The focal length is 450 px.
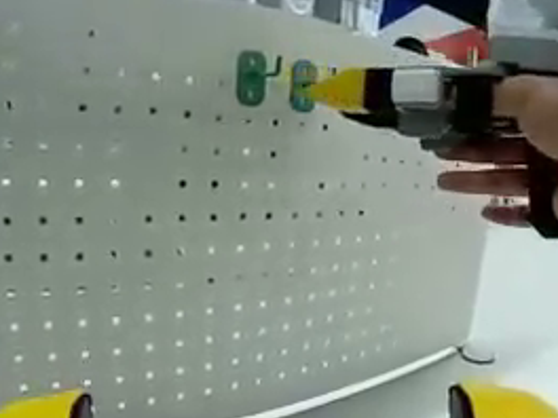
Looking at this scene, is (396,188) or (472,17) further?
(472,17)

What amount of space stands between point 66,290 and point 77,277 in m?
0.01

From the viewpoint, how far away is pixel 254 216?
0.36 meters

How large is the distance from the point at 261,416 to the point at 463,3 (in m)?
4.36

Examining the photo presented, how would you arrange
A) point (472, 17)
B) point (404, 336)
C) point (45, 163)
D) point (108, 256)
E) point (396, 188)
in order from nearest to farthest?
point (45, 163), point (108, 256), point (396, 188), point (404, 336), point (472, 17)

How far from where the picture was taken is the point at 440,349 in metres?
0.55

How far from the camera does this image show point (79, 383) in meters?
0.30

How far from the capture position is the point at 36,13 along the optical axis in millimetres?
245

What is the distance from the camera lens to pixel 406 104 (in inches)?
10.32

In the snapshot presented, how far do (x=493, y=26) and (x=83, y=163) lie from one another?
283 millimetres

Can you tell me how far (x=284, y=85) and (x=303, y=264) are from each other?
158 millimetres

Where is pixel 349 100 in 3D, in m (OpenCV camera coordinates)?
(0.046, -0.071, 0.283)

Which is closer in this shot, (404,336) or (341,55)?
(341,55)

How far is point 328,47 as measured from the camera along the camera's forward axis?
376mm

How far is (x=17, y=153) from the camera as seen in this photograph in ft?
0.84

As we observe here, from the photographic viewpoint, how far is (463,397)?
10.0cm

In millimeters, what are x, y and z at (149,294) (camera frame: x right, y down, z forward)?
(-98, 65, 324)

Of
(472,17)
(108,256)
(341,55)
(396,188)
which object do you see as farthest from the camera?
(472,17)

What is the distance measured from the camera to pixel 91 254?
296 millimetres

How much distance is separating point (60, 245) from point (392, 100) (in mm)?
242

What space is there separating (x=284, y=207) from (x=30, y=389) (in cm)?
25.6

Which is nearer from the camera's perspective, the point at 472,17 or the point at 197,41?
the point at 197,41

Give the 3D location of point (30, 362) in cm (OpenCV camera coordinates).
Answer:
(-18.2, 11.6, 28.0)
